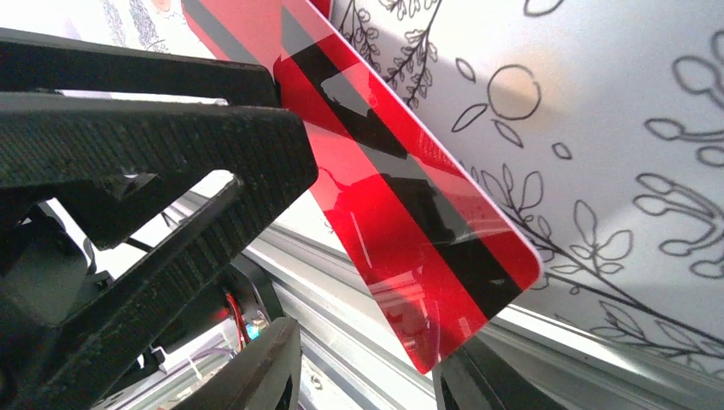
**Question:** Give me the direct distance from the surface at <416, 283> to the surface at <624, 299>.
**Answer:** 3.7 centimeters

**Question:** How far back from the lens is the surface at <52, 220>?
**Answer:** 10.9 centimeters

**Question:** Depth check: which is nearer the camera, the surface at <29, 73> or the surface at <108, 38>?
**Answer:** The surface at <29, 73>

**Question:** What is the true 3D distance from the surface at <434, 342> to the surface at <656, 343>?
**Answer:** 3.8 centimeters

**Question:** what is distance of the surface at <416, 283> to the camera
**Answer:** 7.8 centimeters

